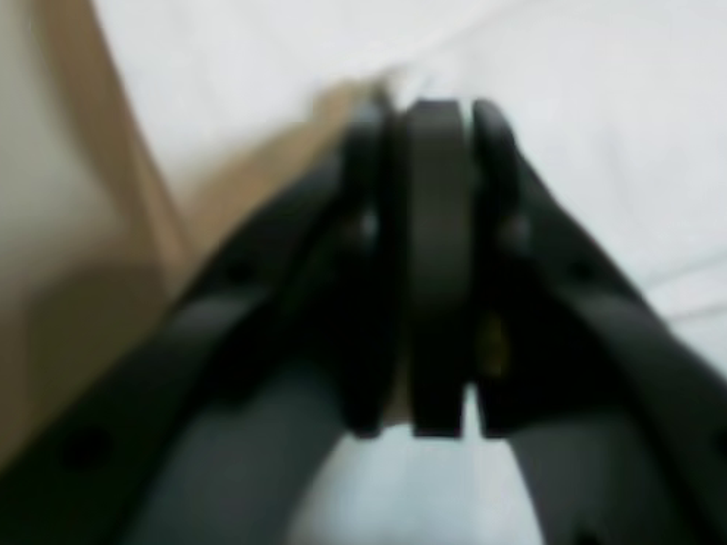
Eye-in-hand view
Q1. Please determine whether point x=360, y=215 is closer to the camera than point x=453, y=513.
A1. yes

Q2. Tell me the distance between the camera and point x=250, y=85. I need it in centimetres. Tell me briefly.
A2. Approximately 13.9 cm.

Q3. please estimate depth for point x=555, y=75
I need it in centimetres. Tell me briefly.
A3. That's 13.5 cm.

Q4. How far does point x=13, y=179 lie from the point of view of this shot in centimetres? Tell me briefly.
A4. The camera is 15.2 cm from point x=13, y=179.

Q5. Give the depth of point x=282, y=131 relative to the camera. I need it in centimetres. Tell me briefly.
A5. The depth is 14.1 cm.

Q6. Please report the distance between the lens and point x=147, y=404. I need it in centimetres. Tell me briefly.
A6. Roughly 7.2 cm.

Q7. need distance point x=13, y=179 to point x=453, y=513
I need it in centimetres. Tell me briefly.
A7. About 10.5 cm, straight-line.

